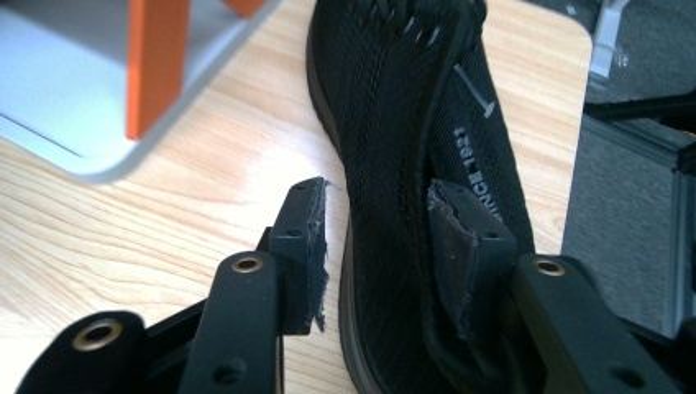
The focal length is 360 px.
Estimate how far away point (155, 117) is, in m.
0.193
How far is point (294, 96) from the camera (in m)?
0.226
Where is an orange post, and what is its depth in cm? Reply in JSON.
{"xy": [158, 17], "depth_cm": 16.4}
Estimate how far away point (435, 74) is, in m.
0.133
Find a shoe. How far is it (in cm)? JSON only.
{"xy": [402, 92], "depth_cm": 14.4}
